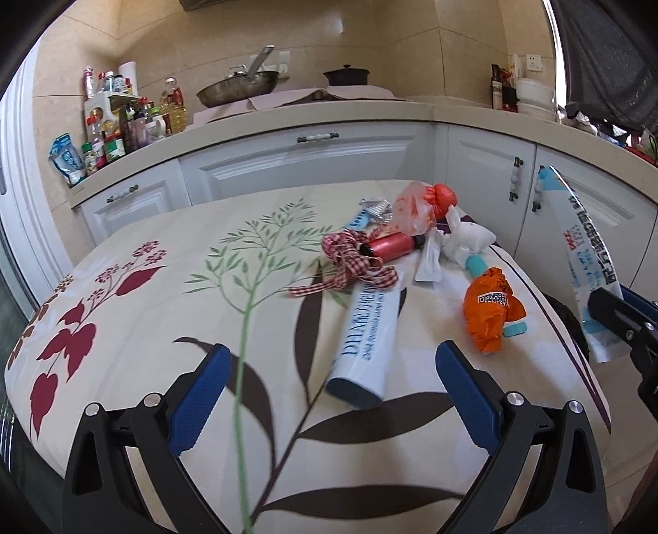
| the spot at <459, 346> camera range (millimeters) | 149 |
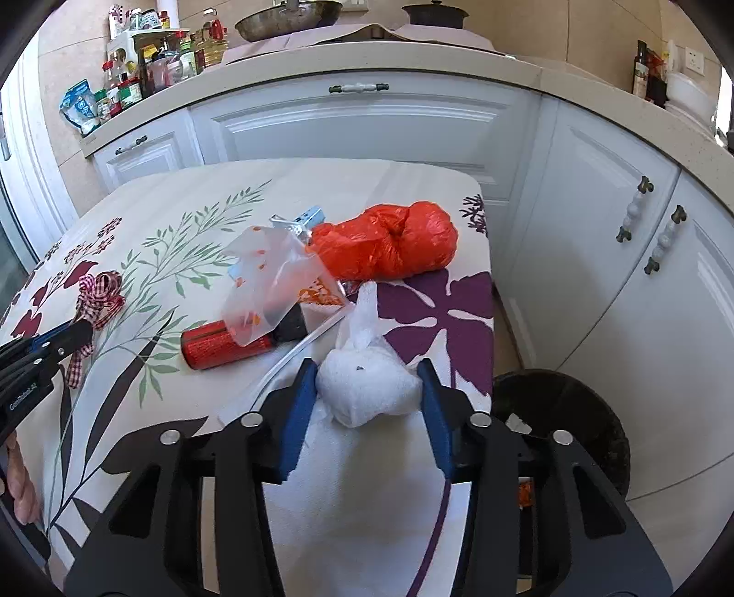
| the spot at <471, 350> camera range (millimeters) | 144 |
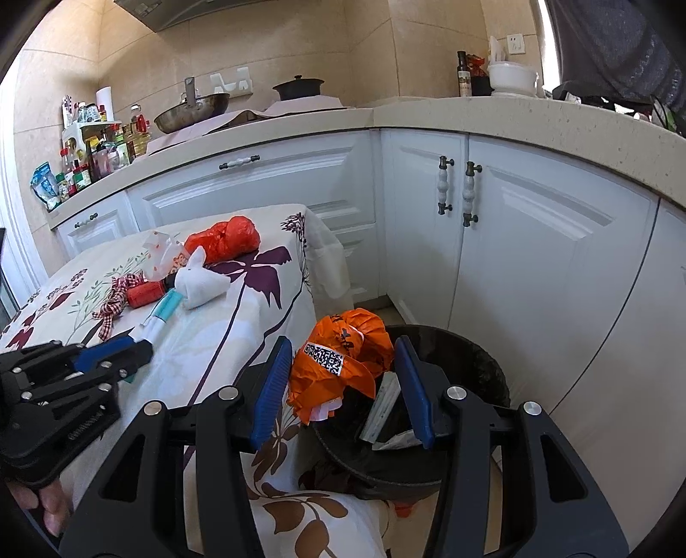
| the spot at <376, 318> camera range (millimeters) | 123 |
